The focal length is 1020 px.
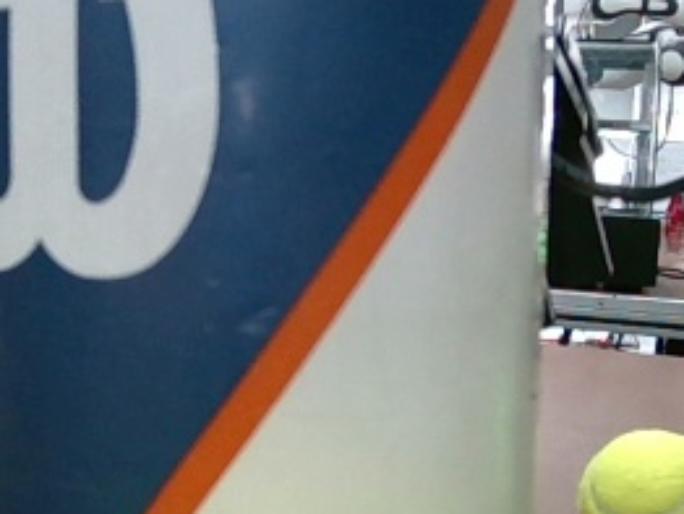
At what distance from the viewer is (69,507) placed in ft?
0.302

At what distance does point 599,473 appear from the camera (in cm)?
45.3

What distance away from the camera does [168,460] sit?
0.090 metres

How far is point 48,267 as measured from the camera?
9.1 centimetres

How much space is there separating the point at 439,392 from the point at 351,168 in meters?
0.023

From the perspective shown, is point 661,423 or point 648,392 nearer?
point 661,423

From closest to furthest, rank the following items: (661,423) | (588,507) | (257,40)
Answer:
(257,40)
(588,507)
(661,423)

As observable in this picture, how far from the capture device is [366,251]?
91 mm

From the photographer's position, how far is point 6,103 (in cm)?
9.2

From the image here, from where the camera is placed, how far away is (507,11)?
9.8cm

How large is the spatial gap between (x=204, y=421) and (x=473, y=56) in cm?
4.2

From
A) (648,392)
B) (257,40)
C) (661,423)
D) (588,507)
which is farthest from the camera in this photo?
(648,392)

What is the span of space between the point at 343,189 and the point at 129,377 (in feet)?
0.083

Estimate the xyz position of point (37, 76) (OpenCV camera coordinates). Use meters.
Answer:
(-0.027, -0.016, 0.090)

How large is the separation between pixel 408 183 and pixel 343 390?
0.020 m

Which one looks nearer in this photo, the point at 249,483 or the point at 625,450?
the point at 249,483

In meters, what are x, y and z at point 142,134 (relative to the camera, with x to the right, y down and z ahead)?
(-0.017, -0.011, 0.088)

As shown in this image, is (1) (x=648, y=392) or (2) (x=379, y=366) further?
(1) (x=648, y=392)

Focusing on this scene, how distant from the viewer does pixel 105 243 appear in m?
0.089

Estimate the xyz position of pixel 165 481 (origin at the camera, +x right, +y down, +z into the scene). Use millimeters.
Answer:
(-16, 20, 90)

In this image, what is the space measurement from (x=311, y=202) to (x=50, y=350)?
2.8cm

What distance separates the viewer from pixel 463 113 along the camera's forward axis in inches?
3.73
